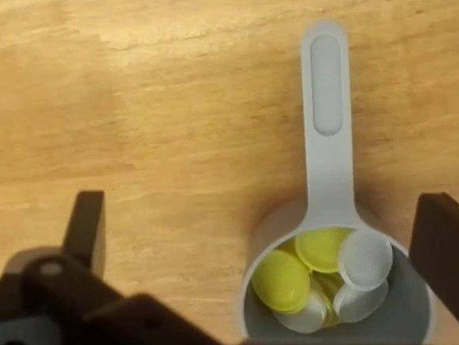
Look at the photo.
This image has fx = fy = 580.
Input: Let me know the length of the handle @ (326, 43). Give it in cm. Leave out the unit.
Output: 7.9
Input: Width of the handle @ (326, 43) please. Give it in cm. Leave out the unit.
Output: 1.9
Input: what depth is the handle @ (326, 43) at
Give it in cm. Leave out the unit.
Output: 23.7
